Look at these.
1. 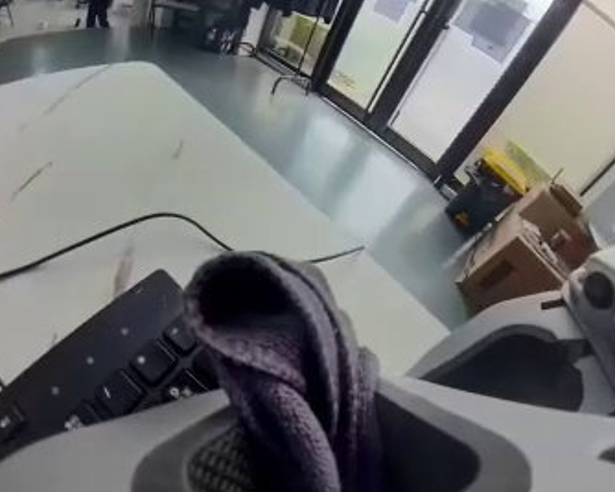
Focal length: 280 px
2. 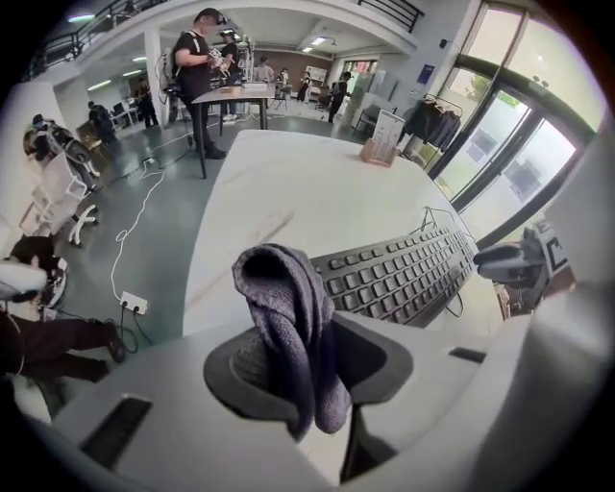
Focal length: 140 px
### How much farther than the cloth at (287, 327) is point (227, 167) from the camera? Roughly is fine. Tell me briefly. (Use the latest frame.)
17 cm more distance.

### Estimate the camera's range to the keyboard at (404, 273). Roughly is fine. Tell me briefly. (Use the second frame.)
Close to 16 cm.

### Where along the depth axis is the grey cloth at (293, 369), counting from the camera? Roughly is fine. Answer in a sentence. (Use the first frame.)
I'd estimate 7 cm.

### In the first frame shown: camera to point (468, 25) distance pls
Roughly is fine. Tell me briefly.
162 cm from the camera.

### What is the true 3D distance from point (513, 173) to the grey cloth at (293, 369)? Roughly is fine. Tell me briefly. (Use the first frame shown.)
Somewhere around 225 cm.

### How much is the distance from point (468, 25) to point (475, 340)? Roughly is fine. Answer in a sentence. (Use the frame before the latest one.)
It comes to 259 cm.

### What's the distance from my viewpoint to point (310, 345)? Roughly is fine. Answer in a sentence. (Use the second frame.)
I'd say 8 cm.

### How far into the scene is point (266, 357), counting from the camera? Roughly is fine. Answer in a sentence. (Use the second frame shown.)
I'd estimate 7 cm.

